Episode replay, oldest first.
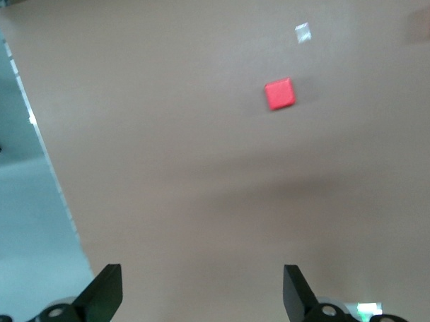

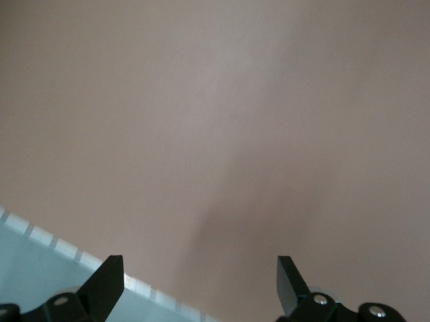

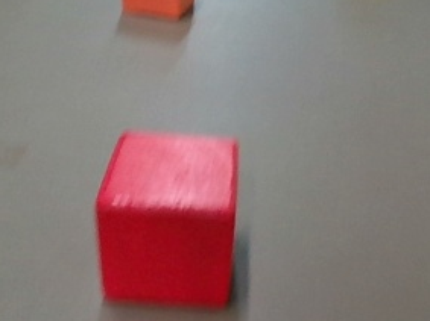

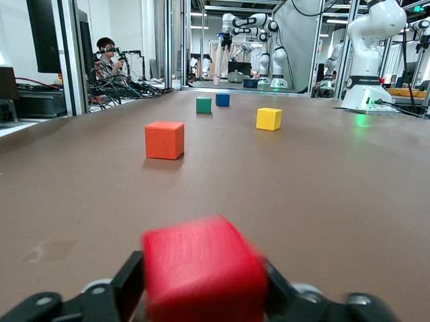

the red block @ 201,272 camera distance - 5 inches
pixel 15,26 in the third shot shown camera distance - 18 inches
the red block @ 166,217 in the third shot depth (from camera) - 8 inches
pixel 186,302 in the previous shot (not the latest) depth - 9 inches
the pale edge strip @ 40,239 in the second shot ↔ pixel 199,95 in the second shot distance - 11 inches
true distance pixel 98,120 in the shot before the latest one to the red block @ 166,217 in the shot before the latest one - 6 inches
